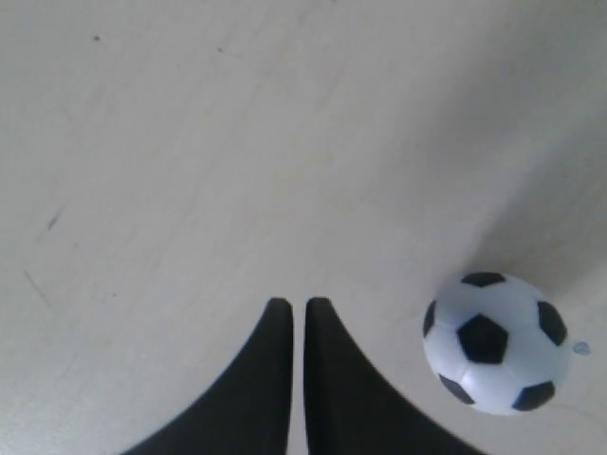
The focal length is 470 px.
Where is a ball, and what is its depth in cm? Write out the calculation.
Pixel: (493, 344)
Endpoints: (449, 391), (543, 296)
Size in pixels = √((543 − 449)² + (391 − 296)²) = 134 px
Physical size ≈ 3.3 cm
Distance = focal length × physical size / size in pixels = 470 × 3.3 / 134 = 11.6 cm
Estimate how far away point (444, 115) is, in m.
0.130
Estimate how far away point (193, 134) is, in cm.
13.9
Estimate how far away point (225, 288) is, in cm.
15.0
